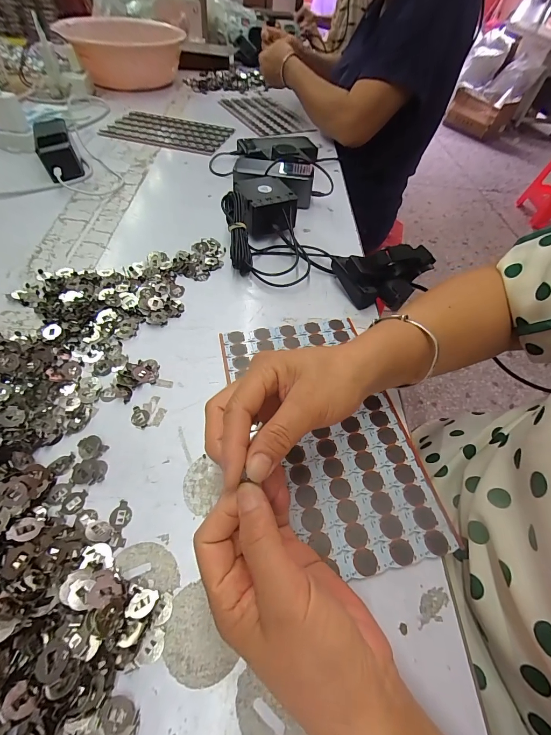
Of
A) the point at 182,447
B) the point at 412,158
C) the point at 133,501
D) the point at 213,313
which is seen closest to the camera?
the point at 133,501

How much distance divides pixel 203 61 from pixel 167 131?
1.743 ft

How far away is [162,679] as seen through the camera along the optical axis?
0.194 metres

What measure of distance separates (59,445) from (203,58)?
127.8cm

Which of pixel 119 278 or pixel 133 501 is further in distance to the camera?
pixel 119 278

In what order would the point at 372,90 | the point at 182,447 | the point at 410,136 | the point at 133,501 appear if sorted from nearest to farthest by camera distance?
the point at 133,501, the point at 182,447, the point at 372,90, the point at 410,136

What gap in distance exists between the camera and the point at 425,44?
0.557m

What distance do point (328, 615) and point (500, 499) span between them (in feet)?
0.547

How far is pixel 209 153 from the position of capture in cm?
65.3

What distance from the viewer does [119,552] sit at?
23.1 cm

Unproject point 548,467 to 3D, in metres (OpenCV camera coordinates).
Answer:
(0.167, 0.061, 0.195)

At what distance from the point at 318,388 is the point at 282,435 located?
0.134 feet

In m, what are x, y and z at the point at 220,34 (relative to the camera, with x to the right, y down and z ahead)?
(-0.233, -1.408, 1.345)

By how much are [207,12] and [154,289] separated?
163.8 centimetres

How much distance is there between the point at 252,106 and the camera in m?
0.837

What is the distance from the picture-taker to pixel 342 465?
0.280 metres

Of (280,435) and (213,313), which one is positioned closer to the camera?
(280,435)

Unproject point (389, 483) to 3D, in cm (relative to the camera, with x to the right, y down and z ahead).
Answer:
(9.8, 10.0, 27.3)

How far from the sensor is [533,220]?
6.633ft

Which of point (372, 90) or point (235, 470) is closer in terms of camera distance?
point (235, 470)

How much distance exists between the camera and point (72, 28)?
35.01 inches

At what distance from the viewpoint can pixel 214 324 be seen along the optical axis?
372 mm

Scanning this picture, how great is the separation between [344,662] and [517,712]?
0.631 ft
